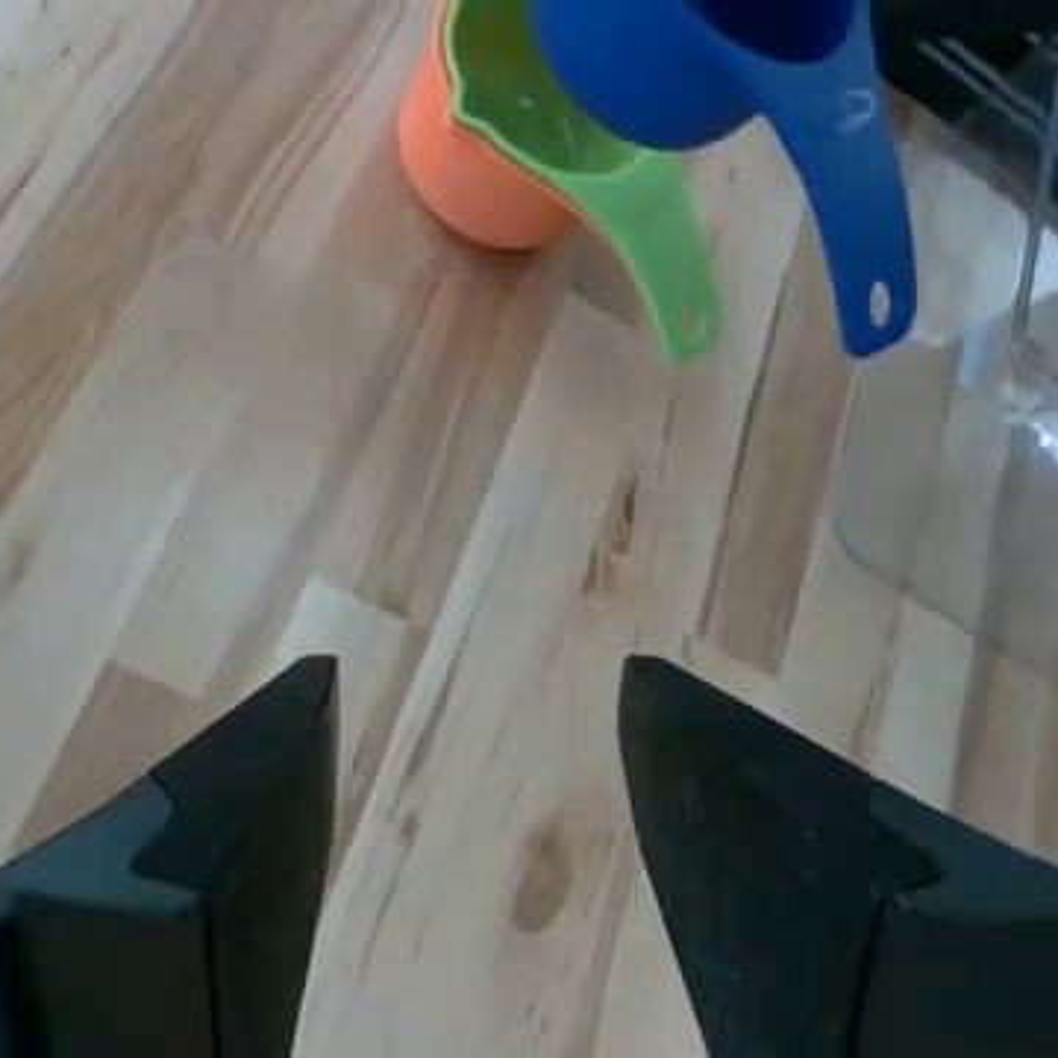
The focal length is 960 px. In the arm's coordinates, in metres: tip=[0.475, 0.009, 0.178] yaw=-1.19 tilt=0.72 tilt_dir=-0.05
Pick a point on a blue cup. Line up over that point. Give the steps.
Blue cup: pixel (677, 69)
Where the gripper would land: (226, 777)
Error right in the picture ≈ 0.072 m
Error up in the picture ≈ 0.152 m
Picture right, in the arm's axes = (cos(yaw), sin(yaw)) = (cos(-1.19), sin(-1.19)) = (0.372, -0.928)
Picture up, in the arm's axes = (-sin(yaw), cos(yaw)) = (0.928, 0.372)
Move = error right * picture right + error up * picture up = 0.072 * (0.372, -0.928) + 0.152 * (0.928, 0.372) = (0.168, -0.010) m
New position = tip + move = (0.475, 0.009) + (0.168, -0.010) = (0.643, -0.001) m
Distance to move = sqrt(0.168^2 + (-0.010)^2) = 0.168 m
Already lined up (within 0.02 m)? 0.168 >= 0.02, so no
